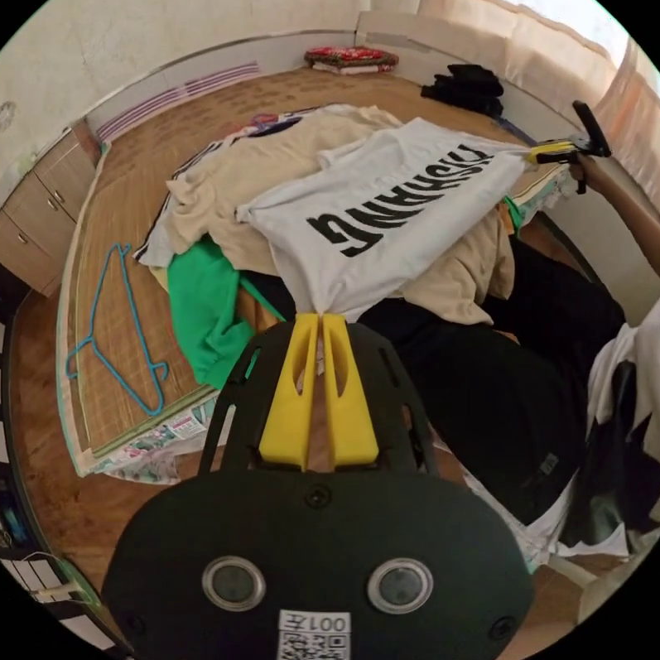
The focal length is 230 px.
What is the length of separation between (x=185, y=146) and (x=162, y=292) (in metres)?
0.76

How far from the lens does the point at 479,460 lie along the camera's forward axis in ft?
0.89

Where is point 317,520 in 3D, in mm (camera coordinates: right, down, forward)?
(-3, 44, 44)

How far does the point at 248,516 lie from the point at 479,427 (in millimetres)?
333

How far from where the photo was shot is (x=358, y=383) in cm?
8.5

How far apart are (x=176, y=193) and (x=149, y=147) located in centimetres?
94.2

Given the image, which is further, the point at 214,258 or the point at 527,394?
the point at 214,258

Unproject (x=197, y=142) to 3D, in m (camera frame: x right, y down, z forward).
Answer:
(-0.533, -0.746, 0.657)

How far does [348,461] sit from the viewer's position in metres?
0.06

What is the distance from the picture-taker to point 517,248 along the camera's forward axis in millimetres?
382

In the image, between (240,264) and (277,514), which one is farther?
(240,264)

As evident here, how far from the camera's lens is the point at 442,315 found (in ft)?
1.05

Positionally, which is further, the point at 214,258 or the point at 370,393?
the point at 214,258

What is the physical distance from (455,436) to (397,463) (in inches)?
12.61

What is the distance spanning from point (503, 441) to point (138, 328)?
0.64 meters

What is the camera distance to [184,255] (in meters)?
0.36

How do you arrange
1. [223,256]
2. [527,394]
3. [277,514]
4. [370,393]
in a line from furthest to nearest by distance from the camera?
[223,256] → [527,394] → [370,393] → [277,514]

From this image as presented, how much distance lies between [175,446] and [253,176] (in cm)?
55.2

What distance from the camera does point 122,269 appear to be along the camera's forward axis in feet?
1.39

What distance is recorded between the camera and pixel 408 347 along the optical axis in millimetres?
337

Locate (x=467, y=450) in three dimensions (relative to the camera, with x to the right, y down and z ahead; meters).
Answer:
(0.205, 0.181, 0.291)

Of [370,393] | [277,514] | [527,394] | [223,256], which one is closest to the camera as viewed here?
[277,514]

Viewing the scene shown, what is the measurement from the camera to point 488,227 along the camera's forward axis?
0.34 meters
